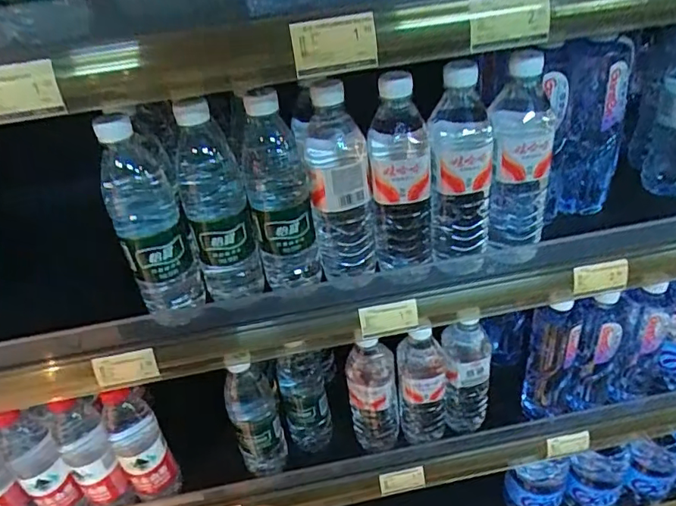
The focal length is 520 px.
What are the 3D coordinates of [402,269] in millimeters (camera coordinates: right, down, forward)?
(73, 18, 589)

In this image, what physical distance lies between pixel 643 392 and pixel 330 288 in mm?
545

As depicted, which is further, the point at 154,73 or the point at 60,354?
the point at 60,354

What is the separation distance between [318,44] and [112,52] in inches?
6.53

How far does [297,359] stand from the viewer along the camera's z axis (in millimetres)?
741

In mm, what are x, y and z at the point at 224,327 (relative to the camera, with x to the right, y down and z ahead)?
(-126, 83, 584)

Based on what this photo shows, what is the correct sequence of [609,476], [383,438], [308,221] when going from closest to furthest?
[308,221], [383,438], [609,476]

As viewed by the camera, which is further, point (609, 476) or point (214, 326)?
point (609, 476)

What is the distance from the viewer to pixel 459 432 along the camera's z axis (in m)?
0.777

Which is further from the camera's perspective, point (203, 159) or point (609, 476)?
point (609, 476)

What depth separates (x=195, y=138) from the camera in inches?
20.71

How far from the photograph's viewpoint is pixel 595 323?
704 mm

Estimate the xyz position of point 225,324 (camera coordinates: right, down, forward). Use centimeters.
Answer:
(-12.5, 8.0, 58.4)

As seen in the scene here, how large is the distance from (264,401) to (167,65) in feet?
1.512

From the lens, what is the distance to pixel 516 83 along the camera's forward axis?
52.0 cm

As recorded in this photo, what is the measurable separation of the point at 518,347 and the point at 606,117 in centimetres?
42.2

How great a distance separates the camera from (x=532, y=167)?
538mm

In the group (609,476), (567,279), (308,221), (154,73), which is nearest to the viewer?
(154,73)

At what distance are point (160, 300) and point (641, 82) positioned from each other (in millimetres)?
688

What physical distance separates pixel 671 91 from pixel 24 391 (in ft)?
2.681

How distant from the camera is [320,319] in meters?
0.592

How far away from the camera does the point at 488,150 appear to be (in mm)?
517

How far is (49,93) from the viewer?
40.0cm
